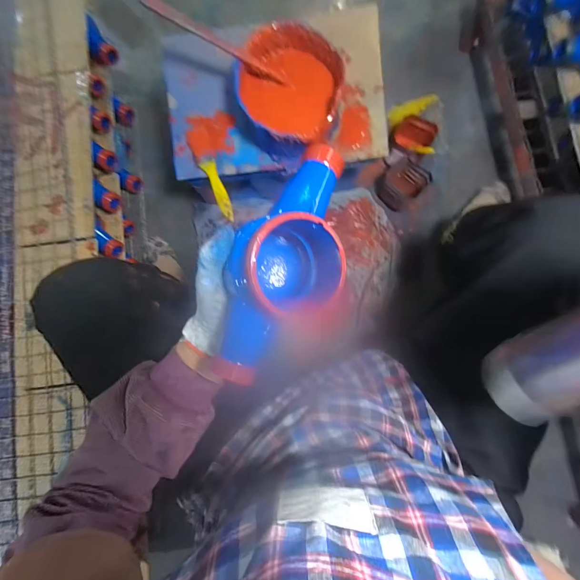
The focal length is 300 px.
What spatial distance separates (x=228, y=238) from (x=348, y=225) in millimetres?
552

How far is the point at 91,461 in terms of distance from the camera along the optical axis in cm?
27.9

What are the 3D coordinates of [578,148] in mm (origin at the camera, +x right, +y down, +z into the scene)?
(527, -258, 554)

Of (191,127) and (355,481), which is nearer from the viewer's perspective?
(355,481)

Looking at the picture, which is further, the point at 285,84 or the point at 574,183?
the point at 574,183

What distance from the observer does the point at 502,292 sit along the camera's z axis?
32.3 cm

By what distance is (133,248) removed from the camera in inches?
30.95

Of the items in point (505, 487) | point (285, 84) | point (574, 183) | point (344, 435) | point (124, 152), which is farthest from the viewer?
point (124, 152)

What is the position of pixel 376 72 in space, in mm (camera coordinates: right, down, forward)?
(150, -376, 524)

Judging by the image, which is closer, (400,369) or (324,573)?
(324,573)

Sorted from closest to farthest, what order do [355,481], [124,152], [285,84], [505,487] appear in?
[355,481] < [505,487] < [285,84] < [124,152]

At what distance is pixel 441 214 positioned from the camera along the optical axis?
77.1 cm

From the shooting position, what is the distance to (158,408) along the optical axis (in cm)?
28.1

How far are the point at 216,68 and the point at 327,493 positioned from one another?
649 mm

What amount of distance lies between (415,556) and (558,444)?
0.81 meters

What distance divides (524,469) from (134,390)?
462mm

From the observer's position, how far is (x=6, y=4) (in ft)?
2.17

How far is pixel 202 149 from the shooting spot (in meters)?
0.53

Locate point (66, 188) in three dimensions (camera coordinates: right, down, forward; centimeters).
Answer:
(-43.5, -19.7, 59.0)

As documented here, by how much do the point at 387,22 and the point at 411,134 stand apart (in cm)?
34.8

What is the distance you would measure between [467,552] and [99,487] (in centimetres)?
29.3

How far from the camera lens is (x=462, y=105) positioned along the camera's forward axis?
782mm

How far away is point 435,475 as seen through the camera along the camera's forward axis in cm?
23.8
